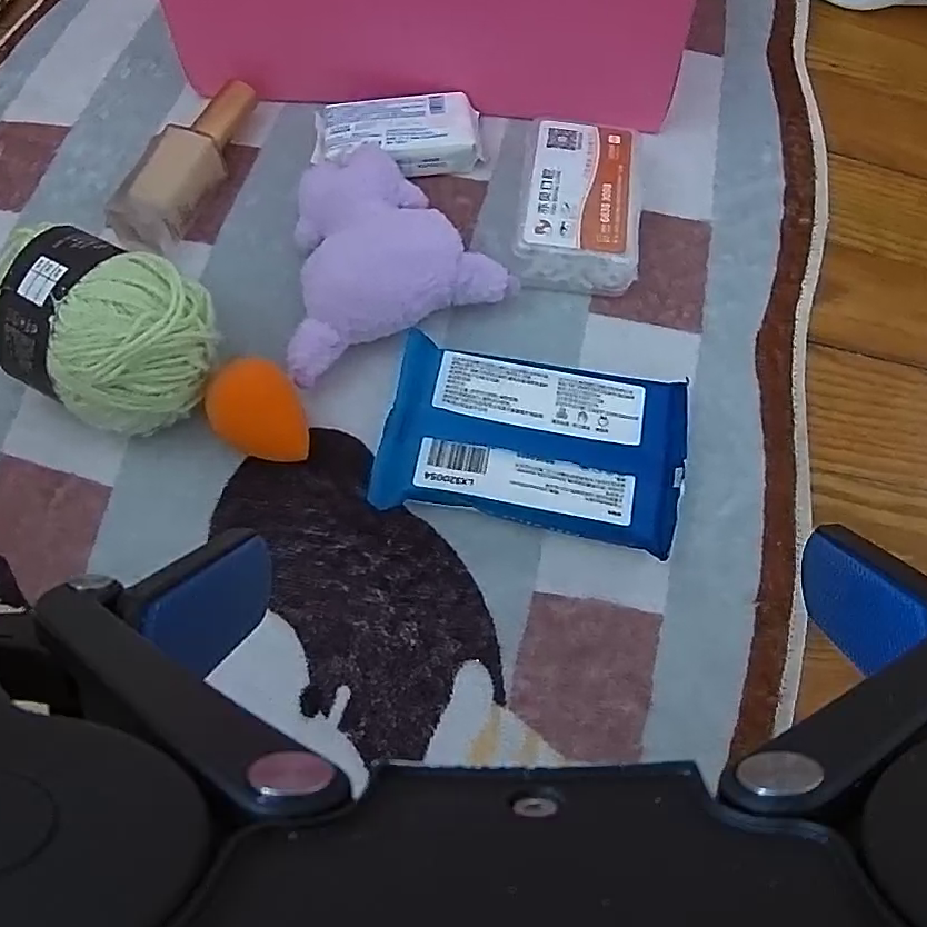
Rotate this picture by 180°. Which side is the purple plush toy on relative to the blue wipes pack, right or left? right
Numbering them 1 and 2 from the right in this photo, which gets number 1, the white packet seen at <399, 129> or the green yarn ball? the white packet
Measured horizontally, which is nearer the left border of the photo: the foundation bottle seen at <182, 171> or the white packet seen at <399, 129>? the foundation bottle
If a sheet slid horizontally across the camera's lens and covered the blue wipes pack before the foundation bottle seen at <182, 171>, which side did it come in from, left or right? right
